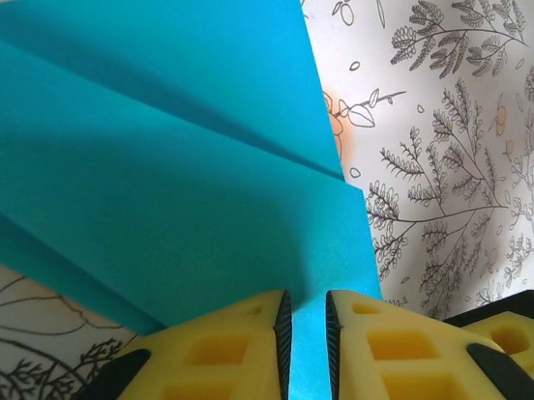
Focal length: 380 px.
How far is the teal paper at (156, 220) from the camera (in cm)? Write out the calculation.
Actual size ~ 3.4 cm
Edge pixels: (119, 294), (203, 129)
Size in pixels = sqrt((203 - 119)**2 + (294 - 129)**2) = 185 px
Depth = focal length * actual size / size in pixels = 380 * 3.4 / 185 = 7.0 cm
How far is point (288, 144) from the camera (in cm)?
9.0
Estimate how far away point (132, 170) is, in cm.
6.7
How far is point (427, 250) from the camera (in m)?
0.142
